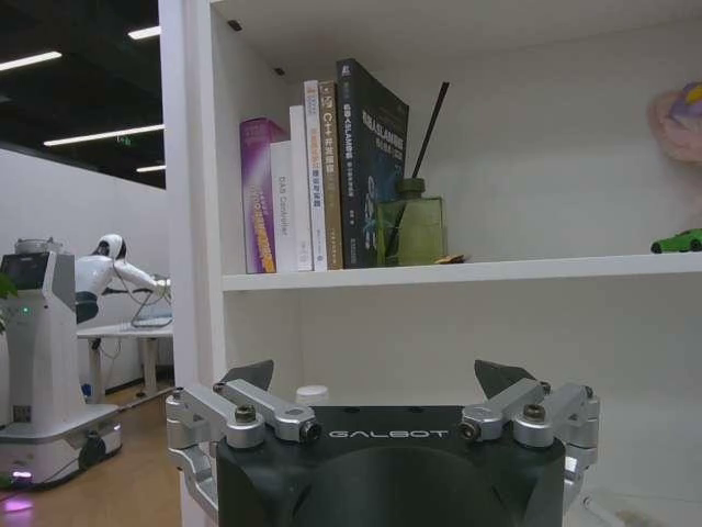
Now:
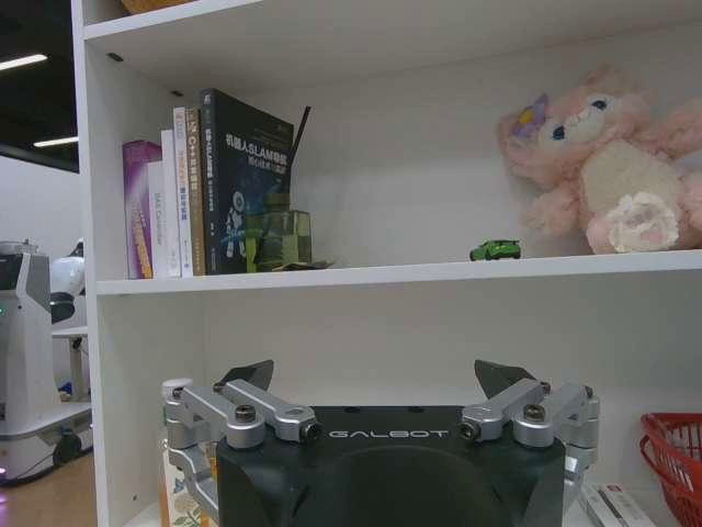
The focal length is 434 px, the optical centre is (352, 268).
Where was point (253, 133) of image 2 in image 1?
[379, 112]
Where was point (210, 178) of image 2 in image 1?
[349, 159]
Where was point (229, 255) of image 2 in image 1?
[367, 247]
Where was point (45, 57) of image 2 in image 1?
[59, 54]
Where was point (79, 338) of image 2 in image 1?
[98, 339]
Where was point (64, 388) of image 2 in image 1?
[83, 389]
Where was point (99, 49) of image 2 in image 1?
[222, 16]
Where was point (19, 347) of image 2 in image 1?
[45, 348]
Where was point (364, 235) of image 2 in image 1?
[490, 227]
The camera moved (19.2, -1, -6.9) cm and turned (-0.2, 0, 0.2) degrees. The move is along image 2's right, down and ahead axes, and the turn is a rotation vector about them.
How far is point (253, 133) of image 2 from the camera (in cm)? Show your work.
Same point in image 1: (379, 112)
Lens distortion: small
Without the rotation = (379, 112) rotated by (0.2, 0, -0.2) degrees = (378, 110)
Parallax in x = 378 - 253 = 125 px
Pixels from centre = 378 - 352 = 26 px
Depth = (focal length * move right - pixels from centre * move ahead) / parallax = (434 * 19.2 - 26 * (-6.9)) / 125 = (8332.8 - (-179.4)) / 125 = 8512.2 / 125 = 68.1 cm
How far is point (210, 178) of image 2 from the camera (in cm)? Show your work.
Same point in image 1: (349, 159)
Lens distortion: small
Without the rotation = (349, 159) rotated by (0.2, 0, -0.2) degrees = (349, 157)
Parallax in x = 349 - 210 = 139 px
Pixels from centre = 349 - 352 = -3 px
Depth = (focal length * move right - pixels from centre * move ahead) / parallax = (434 * 19.2 - (-3) * (-6.9)) / 139 = (8332.8 - 20.7) / 139 = 8312.1 / 139 = 59.8 cm
